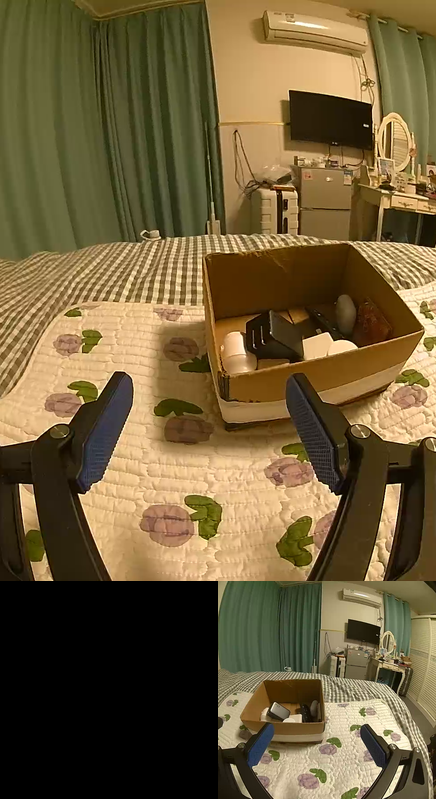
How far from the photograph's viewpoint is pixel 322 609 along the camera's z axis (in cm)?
172.5

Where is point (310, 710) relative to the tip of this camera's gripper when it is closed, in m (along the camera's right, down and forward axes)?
(-0.050, 0.034, 0.241)

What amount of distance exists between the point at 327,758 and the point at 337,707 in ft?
0.693

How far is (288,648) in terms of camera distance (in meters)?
2.115

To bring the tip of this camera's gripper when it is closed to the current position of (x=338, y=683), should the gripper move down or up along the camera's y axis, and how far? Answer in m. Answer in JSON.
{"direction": "up", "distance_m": 0.074}

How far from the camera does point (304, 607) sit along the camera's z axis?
5.518 feet

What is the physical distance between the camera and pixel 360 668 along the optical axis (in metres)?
1.894

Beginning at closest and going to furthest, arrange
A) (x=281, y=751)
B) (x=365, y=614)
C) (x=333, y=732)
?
(x=281, y=751) → (x=333, y=732) → (x=365, y=614)

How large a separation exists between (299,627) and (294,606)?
22.67 inches

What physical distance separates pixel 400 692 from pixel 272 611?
3.237m

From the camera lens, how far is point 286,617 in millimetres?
1774

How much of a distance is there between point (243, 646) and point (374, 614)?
2533 mm

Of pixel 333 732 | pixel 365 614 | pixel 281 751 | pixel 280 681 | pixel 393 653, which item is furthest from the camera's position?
pixel 393 653

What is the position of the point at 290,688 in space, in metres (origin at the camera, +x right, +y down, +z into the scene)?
(-0.133, -0.005, 0.362)

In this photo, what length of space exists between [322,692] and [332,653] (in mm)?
1904

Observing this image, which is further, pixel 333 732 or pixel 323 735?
pixel 333 732

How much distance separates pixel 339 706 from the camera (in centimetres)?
40.5

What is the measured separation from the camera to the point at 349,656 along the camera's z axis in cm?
176.4

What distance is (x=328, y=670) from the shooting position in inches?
81.89

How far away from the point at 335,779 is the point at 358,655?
1.886 metres

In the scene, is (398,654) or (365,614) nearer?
(365,614)

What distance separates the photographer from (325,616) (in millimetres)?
1792

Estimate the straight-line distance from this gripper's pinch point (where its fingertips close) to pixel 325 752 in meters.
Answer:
0.168

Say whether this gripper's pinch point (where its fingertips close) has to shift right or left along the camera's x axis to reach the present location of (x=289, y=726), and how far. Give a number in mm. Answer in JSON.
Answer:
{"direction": "left", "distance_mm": 69}

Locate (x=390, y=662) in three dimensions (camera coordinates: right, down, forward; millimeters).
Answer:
(1307, -573, 1776)

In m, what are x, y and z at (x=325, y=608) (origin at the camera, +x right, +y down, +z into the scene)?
(0.006, -1.744, 1.700)

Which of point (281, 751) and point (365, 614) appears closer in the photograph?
point (281, 751)
